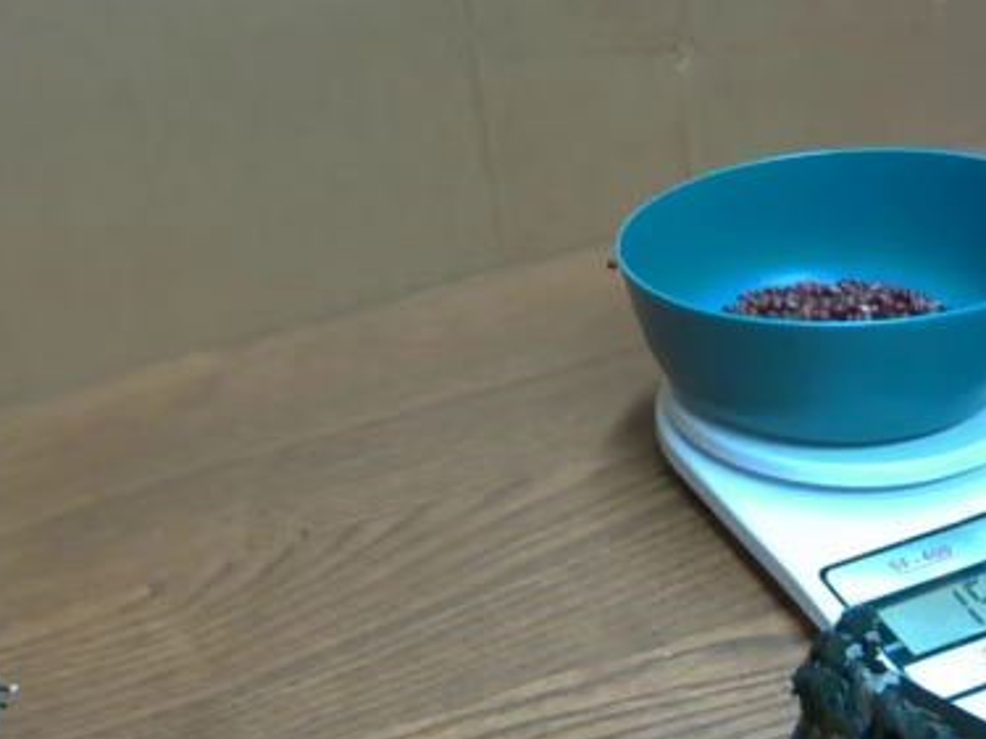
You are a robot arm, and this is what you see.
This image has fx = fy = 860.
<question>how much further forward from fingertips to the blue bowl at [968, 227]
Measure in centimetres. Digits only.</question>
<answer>28.2</answer>
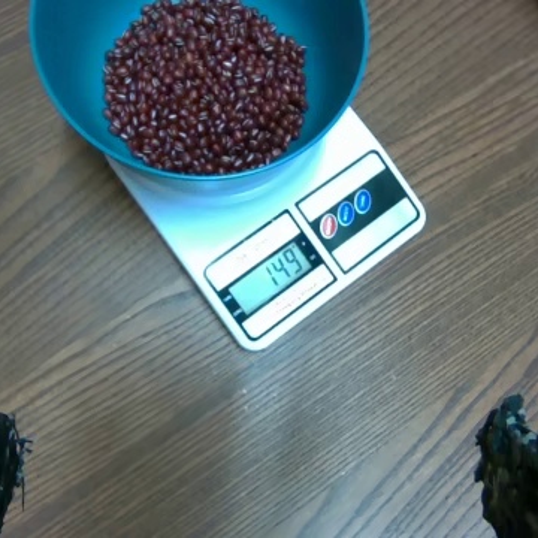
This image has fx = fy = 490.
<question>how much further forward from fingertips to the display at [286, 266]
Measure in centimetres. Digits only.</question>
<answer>20.5</answer>
